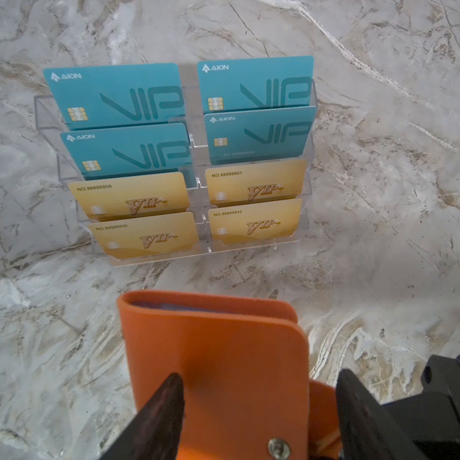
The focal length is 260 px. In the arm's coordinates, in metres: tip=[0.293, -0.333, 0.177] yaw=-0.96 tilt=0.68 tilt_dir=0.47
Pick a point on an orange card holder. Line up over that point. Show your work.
Orange card holder: at (214, 358)
Where the gripper would land: (256, 391)
Offset right in the picture ~ -0.016 m
Offset up in the picture ~ 0.011 m
Picture right, in the arm's axes = (cos(yaw), sin(yaw)) = (cos(-0.96), sin(-0.96)) = (0.574, -0.819)
Picture up, in the arm's axes = (-sin(yaw), cos(yaw)) = (0.819, 0.574)
Move = offset right * picture right + offset up * picture up = -0.016 * (0.574, -0.819) + 0.011 * (0.819, 0.574) = (0.000, 0.019) m
Target = tip + move = (0.293, -0.333) + (0.000, 0.019) = (0.293, -0.314) m
Length of the move = sqrt(0.000**2 + 0.019**2) = 0.019 m
Lined up to begin with (within 0.02 m)? 0.019 < 0.02, so yes
